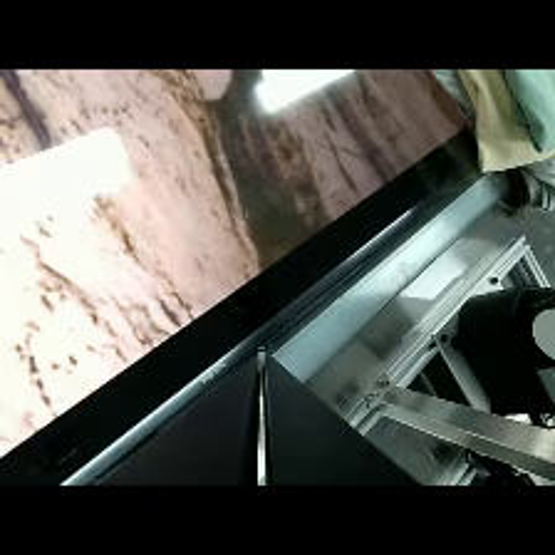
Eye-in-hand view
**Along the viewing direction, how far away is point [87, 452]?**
460 mm

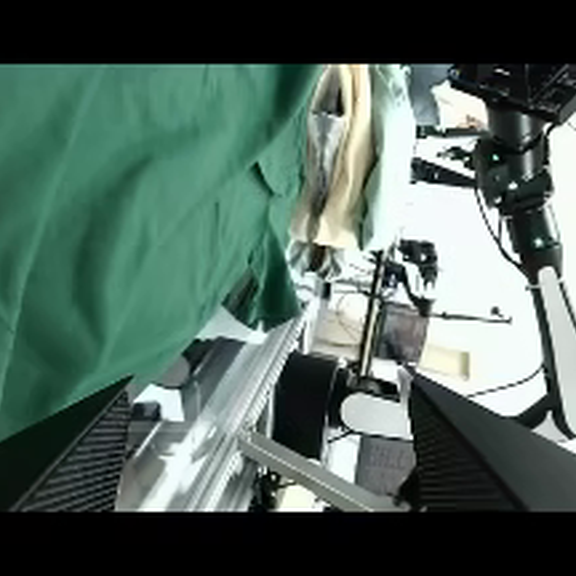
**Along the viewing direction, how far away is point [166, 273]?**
463 mm

